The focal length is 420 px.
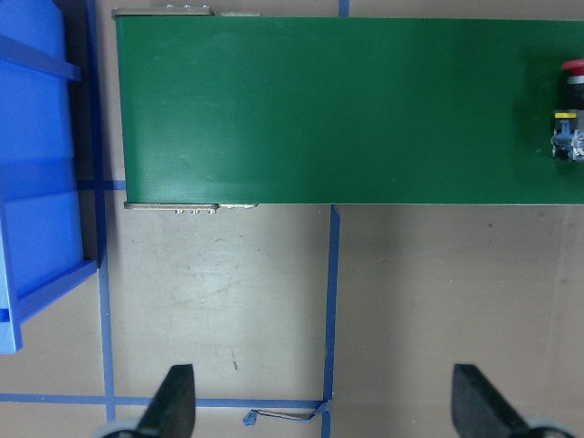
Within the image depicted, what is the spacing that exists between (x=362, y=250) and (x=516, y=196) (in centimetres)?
15.1

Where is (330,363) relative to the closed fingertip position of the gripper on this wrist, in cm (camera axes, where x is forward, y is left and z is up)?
(30.2, -2.7, -9.9)

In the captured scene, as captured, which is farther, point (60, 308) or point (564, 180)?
point (60, 308)

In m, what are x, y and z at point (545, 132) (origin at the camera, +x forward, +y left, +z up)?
(0.356, -0.211, 0.074)

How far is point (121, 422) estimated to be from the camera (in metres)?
0.47

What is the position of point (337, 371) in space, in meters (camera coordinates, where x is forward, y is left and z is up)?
(0.464, -0.047, -0.166)

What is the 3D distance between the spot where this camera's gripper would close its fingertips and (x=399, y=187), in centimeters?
23.2

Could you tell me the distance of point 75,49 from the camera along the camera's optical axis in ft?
1.33

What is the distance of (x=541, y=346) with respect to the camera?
0.46m

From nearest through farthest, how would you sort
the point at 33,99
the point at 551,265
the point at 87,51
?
the point at 33,99
the point at 87,51
the point at 551,265

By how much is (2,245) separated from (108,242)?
14.3 centimetres

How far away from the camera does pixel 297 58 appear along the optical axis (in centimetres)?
34.3

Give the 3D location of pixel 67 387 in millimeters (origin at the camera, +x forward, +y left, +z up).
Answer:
(464, 249, -183)

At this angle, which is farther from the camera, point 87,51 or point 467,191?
point 87,51

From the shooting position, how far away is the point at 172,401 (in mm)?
120

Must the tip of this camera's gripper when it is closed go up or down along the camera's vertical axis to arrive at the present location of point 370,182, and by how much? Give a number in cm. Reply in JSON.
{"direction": "up", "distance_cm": 9.0}

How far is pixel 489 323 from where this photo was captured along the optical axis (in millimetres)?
456

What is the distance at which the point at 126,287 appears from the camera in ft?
1.46

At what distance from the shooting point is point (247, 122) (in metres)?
0.35

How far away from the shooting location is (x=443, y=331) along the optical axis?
1.500 feet

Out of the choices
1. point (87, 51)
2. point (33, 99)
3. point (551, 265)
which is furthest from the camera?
point (551, 265)

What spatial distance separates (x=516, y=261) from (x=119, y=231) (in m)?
0.41

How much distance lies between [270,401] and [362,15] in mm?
412

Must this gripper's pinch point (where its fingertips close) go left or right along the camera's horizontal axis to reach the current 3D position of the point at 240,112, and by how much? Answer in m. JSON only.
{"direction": "left", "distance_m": 0.057}

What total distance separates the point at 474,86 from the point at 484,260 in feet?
0.61

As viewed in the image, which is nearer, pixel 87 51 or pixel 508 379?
pixel 87 51

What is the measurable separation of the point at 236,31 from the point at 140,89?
0.09 m
